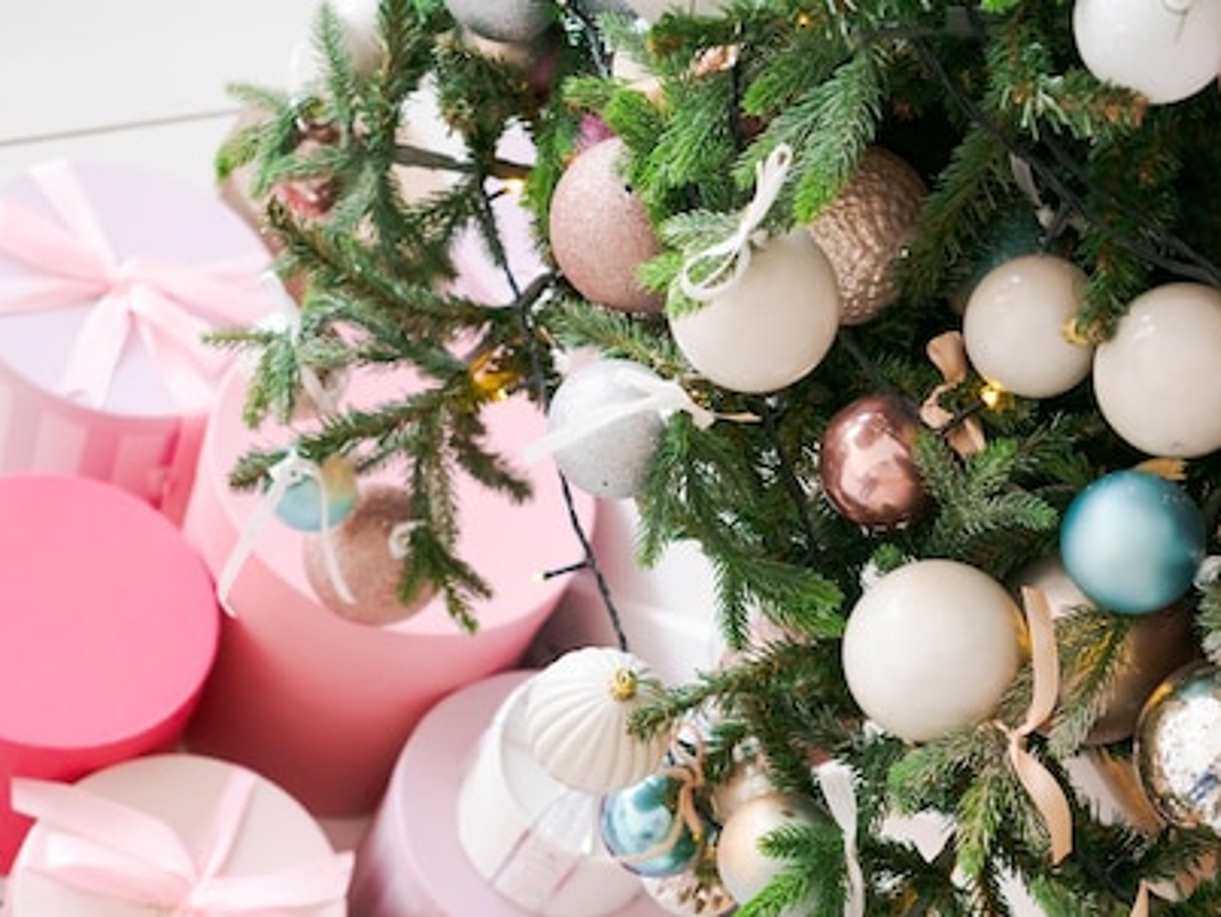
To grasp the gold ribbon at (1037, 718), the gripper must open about 2.2 cm.
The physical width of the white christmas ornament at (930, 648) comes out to 7.5 cm.
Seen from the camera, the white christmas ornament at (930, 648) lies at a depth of 119.5 cm.
